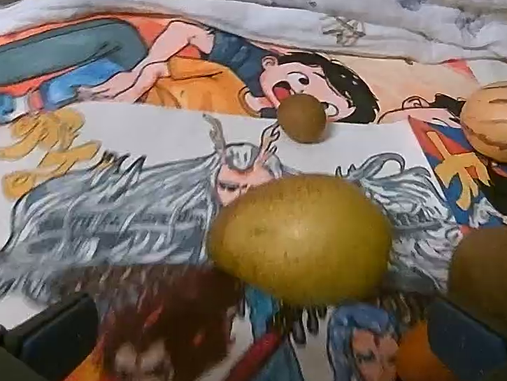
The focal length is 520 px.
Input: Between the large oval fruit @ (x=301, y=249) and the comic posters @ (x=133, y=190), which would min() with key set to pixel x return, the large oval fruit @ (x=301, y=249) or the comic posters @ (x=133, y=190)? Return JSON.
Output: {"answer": "the comic posters"}
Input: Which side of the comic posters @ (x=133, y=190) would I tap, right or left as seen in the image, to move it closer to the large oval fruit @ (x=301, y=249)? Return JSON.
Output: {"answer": "left"}
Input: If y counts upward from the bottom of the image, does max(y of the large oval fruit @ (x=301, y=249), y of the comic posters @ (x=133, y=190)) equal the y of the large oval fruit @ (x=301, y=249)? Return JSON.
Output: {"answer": "no"}
